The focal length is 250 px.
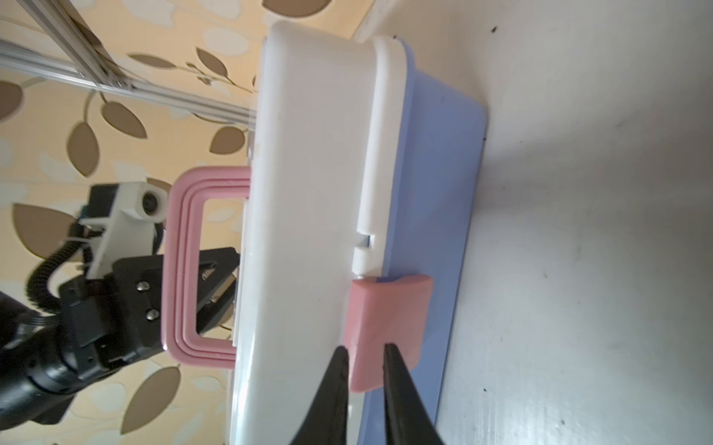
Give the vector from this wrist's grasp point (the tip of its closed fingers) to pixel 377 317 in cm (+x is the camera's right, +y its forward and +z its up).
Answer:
(0.7, 1.9, 0.8)

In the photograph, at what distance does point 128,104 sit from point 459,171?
808 mm

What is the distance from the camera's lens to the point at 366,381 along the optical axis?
0.380 feet

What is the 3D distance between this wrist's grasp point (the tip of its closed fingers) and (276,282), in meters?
0.04

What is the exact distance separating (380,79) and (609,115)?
3.75 inches

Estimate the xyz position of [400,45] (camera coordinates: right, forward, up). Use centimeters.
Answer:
(1.6, 11.2, 7.2)

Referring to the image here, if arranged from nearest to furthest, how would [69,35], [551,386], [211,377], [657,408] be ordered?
[657,408]
[551,386]
[69,35]
[211,377]

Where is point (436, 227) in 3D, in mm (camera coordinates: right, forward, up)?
(40, 139, -5)

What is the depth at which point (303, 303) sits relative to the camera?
0.360ft

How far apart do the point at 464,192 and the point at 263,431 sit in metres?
0.15

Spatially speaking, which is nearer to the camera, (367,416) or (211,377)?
(367,416)

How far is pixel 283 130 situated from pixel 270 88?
0.051 feet

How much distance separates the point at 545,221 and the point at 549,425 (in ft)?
0.29

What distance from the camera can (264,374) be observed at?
108mm

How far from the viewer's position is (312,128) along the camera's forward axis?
102 mm

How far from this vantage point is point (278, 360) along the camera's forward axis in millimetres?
109

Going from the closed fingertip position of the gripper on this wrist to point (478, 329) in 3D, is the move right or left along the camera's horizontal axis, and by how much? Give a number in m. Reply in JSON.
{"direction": "right", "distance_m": 0.069}

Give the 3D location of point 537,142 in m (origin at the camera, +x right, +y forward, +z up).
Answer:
(0.087, 0.126, 0.035)

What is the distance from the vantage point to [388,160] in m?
0.11

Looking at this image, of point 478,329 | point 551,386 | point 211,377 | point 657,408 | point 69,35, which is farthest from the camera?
point 211,377

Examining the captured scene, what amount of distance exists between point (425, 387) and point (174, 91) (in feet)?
2.60

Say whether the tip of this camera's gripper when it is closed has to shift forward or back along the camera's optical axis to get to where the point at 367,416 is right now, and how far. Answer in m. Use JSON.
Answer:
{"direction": "forward", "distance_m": 0.032}

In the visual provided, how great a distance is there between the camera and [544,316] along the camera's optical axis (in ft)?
0.39

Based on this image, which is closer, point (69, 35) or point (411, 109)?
point (411, 109)

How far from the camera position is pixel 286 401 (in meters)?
0.11

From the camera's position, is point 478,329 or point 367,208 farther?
point 478,329

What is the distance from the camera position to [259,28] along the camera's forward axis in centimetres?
40.6
